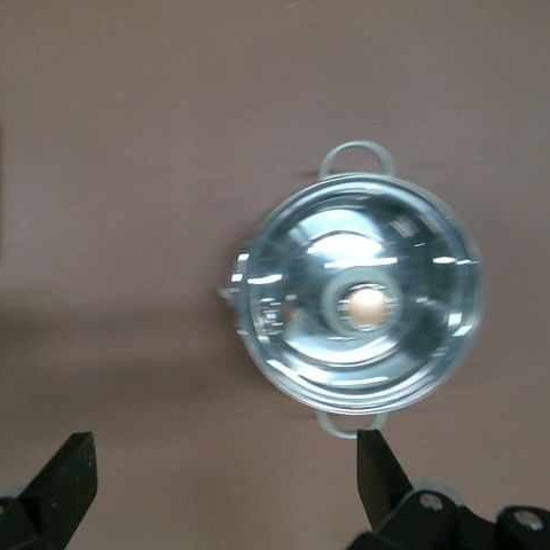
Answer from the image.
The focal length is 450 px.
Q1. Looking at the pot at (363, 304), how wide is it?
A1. 25.3cm

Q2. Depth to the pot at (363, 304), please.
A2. 40.3cm

